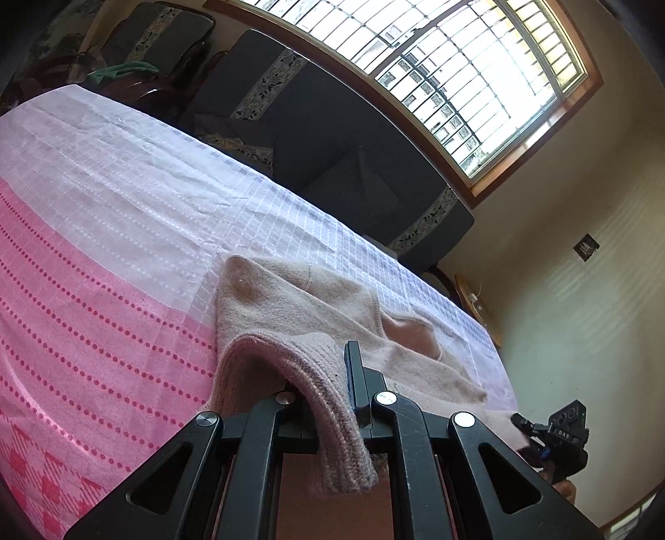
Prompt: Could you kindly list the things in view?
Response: In view are a beige knitted garment, a pink and white cloth, dark seating, a barred window, a small wooden table, a switch plate on the wall and two black grippers.

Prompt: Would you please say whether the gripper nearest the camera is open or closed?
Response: Closed on the fabric

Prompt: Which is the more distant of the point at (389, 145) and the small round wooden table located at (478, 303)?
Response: the small round wooden table located at (478, 303)

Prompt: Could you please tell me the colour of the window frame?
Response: Brown

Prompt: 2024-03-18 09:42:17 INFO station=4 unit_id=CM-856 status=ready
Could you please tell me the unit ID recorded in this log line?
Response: The unit ID recorded in the log line is CM-856.

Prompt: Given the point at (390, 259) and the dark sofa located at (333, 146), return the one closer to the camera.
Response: the point at (390, 259)

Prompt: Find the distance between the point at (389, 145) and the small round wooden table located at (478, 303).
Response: around 104.6 cm

